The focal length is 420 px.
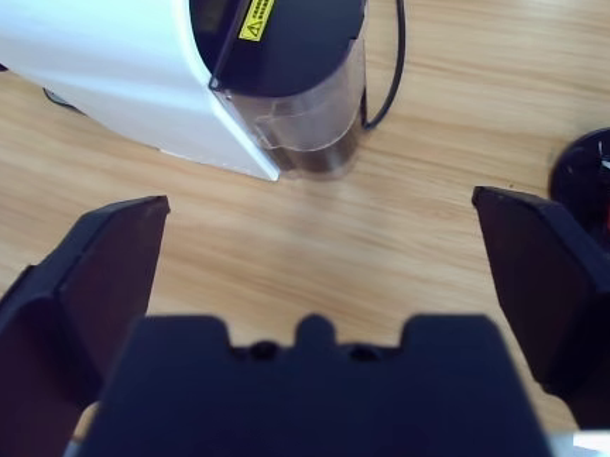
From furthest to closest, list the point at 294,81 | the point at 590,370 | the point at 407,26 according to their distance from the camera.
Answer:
the point at 407,26, the point at 294,81, the point at 590,370

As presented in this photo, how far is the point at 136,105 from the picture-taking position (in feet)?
0.940

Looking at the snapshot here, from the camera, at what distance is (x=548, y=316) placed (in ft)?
0.285

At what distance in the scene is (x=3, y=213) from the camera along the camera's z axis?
43.2 cm

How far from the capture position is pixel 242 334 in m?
0.367

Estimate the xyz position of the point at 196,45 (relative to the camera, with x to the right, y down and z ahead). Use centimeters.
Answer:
(-5.6, -9.5, 21.7)

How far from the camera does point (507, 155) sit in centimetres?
35.5

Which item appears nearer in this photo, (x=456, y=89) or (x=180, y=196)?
(x=456, y=89)

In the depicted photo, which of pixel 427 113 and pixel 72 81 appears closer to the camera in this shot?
pixel 72 81

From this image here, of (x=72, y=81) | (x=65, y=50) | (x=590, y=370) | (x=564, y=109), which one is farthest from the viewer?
(x=564, y=109)

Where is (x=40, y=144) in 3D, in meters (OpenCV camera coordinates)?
(-0.276, -0.088, 0.439)

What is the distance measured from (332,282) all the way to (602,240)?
0.215 meters

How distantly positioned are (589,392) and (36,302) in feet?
0.337

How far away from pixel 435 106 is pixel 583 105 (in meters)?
0.124

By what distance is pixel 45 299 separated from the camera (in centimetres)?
7.3

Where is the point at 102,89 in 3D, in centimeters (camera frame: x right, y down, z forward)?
(-13.4, -9.3, 27.9)

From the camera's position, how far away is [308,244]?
37.1 cm

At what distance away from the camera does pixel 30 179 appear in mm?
433

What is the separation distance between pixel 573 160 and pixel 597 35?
12.5cm

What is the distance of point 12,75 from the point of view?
0.463 metres

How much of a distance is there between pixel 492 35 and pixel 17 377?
1.401ft

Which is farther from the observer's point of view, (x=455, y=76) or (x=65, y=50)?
(x=455, y=76)
